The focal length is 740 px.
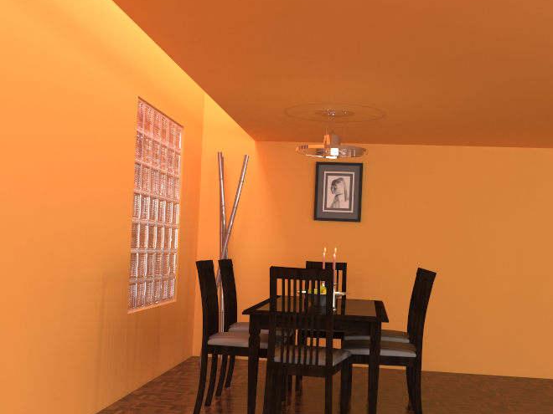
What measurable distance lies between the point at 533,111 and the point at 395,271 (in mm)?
1855

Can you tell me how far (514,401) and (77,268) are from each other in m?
2.80

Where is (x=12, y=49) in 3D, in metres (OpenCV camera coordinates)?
(-0.98, -0.58, 2.75)

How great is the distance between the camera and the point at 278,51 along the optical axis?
3164mm

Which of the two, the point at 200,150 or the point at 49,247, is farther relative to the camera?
the point at 200,150

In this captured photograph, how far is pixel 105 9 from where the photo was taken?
3703 millimetres

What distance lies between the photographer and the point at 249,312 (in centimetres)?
354

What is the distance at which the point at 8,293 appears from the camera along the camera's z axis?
278cm

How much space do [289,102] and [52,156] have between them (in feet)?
5.14

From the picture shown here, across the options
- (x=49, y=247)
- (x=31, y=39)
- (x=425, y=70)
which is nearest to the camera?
(x=31, y=39)

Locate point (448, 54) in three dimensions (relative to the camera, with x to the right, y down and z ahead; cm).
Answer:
(71, -63, 311)

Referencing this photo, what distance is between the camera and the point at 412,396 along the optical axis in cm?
389

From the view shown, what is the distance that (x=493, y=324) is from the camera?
556cm

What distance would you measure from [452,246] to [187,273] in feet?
6.59

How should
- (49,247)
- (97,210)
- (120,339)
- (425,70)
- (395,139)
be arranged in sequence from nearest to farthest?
(49,247) < (425,70) < (97,210) < (120,339) < (395,139)

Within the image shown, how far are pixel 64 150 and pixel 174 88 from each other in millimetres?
1875

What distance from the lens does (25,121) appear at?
288 centimetres

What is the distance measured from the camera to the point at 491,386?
5.03m

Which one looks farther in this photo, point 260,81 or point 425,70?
point 260,81

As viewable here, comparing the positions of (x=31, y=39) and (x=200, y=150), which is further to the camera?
(x=200, y=150)

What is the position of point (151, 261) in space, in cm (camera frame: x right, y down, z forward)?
(-79, 34, 466)

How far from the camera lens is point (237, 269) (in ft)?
19.1

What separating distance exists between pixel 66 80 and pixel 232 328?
5.87 feet
